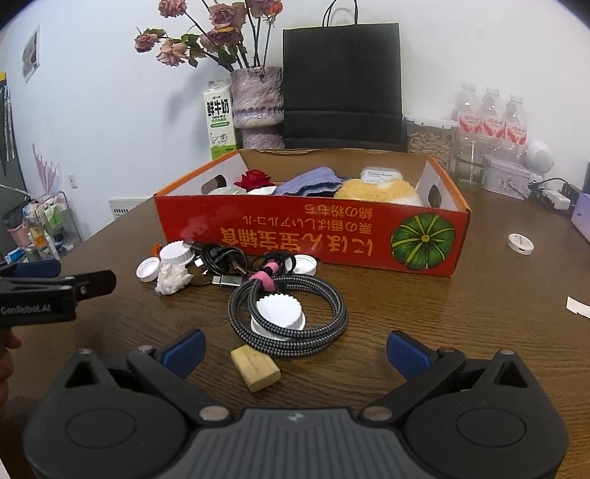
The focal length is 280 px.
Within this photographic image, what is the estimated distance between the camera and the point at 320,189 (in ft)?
1.068

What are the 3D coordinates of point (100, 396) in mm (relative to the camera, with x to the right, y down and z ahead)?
(-48, 37, 48)

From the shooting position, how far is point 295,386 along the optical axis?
0.519 ft

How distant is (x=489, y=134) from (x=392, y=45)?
280 millimetres

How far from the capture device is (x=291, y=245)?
10.61 inches

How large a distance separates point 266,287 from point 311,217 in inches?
2.88

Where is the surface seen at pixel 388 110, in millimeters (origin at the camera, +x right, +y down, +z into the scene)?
(184, -260, 489)

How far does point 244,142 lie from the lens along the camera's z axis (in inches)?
25.71

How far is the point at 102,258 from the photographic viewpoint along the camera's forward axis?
325 millimetres

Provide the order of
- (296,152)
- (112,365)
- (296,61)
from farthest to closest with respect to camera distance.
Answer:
(296,61) → (296,152) → (112,365)

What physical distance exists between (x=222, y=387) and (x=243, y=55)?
0.624 metres

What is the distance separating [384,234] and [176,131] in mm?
840

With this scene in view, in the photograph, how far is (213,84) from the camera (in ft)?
2.036

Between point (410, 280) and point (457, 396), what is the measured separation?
0.199 metres

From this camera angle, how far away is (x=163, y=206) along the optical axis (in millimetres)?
291

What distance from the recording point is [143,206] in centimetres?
48.4

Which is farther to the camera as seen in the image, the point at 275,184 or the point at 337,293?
the point at 275,184

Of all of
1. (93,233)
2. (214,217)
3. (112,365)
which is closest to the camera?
(112,365)

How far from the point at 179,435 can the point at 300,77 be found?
2.032ft

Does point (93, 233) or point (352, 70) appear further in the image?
point (93, 233)

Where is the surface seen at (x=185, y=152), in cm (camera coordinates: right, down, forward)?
(-36.6, -30.0, 85.3)

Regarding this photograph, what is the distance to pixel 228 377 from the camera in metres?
0.166
